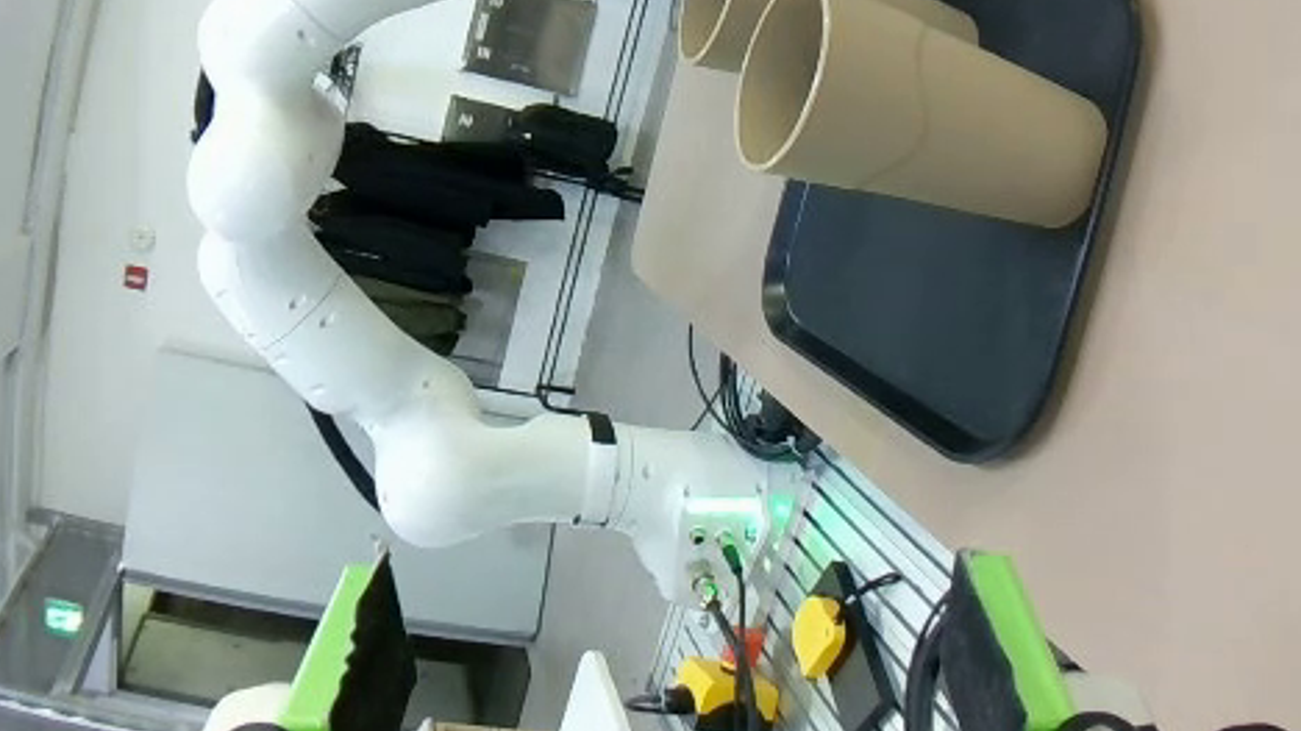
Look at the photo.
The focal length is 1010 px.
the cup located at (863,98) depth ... 383 mm
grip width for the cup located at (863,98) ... 73 mm
